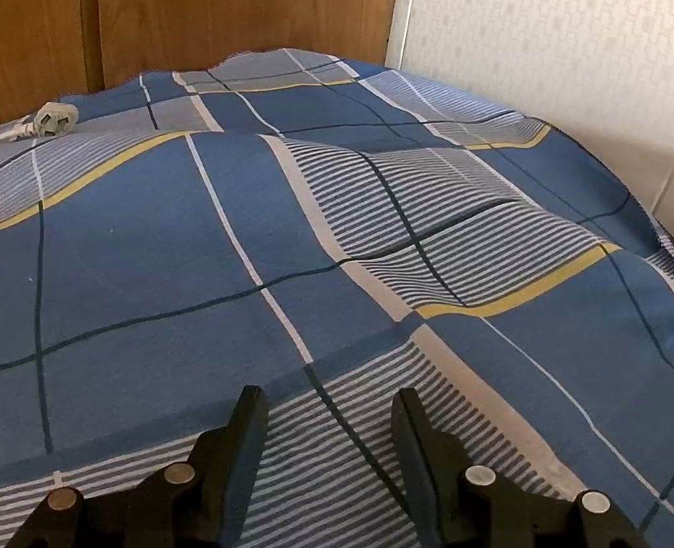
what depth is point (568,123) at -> Around 0.342 metres.
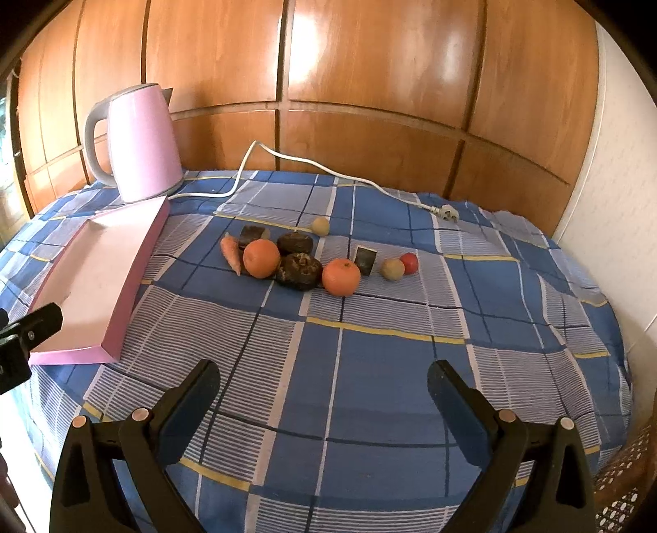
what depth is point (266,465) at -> Around 0.132 metres.
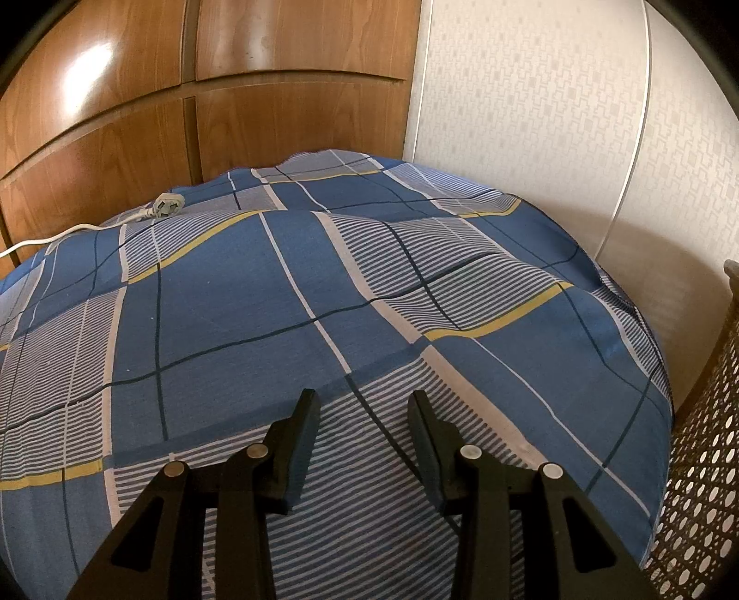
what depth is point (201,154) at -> Around 0.317 metres.
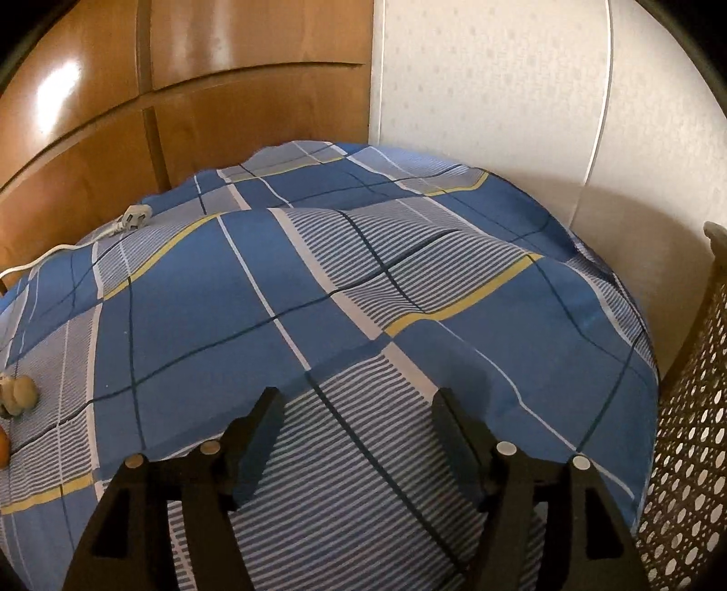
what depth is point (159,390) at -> Around 0.118 metres.
